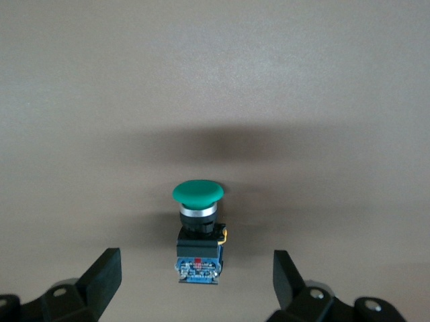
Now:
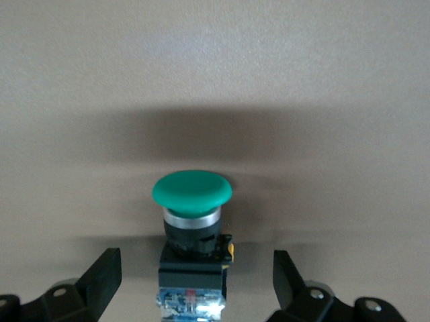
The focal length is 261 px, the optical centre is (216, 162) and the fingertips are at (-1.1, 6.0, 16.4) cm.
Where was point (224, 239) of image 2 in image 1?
[220, 226]
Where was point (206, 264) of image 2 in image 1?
[207, 241]
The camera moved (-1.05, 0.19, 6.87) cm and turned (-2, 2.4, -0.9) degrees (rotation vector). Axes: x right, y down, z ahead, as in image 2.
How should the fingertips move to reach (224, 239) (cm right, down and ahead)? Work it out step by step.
In image 1: (220, 226)
Lens distortion: small
With the camera's turn undone = (220, 226) rotated by (2, -2.4, 0.9) degrees = (208, 216)
Parallax in y = 216 − 239 = -23 px
Pixels from centre = 216 − 162 = 54 px
Depth = (focal length × move down − pixels from centre × move ahead) / parallax = (261 × 0.19 − 54 × 6.87) / (-23) = (49.59 − 370.98) / (-23) = -321.39 / (-23) = 14.0 cm
Right of the camera = (x − centre x) × depth / focal length = (224 − 216) × 14.0 / 261 = 0.4 cm
Down from the camera = (y − centre y) × depth / focal length = (239 − 162) × 14.0 / 261 = 4.1 cm
From the fingertips = (right, down, depth) − fingertips = (0.4, 4.1, 14.0) − (-1.1, 6.0, 16.4) = (1.5, -1.9, -2.4) cm
Is that point where the fingertips would close? no
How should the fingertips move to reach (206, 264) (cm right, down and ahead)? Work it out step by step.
In image 1: (207, 241)
Lens distortion: small
With the camera's turn undone = (207, 241) rotated by (2, -2.4, 0.9) degrees = (195, 231)
Parallax in y = 231 − 264 = -33 px
Pixels from centre = 231 − 162 = 69 px
Depth = (focal length × move down − pixels from centre × move ahead) / parallax = (261 × 0.19 − 69 × 6.87) / (-33) = (49.59 − 474.03) / (-33) = -424.44 / (-33) = 12.9 cm
Right of the camera = (x − centre x) × depth / focal length = (206 − 216) × 12.9 / 261 = -0.5 cm
Down from the camera = (y − centre y) × depth / focal length = (264 − 162) × 12.9 / 261 = 5.0 cm
From the fingertips = (right, down, depth) − fingertips = (-0.5, 5.0, 12.9) − (-1.1, 6.0, 16.4) = (0.6, -1.0, -3.5) cm
Is that point where the fingertips would close? maybe
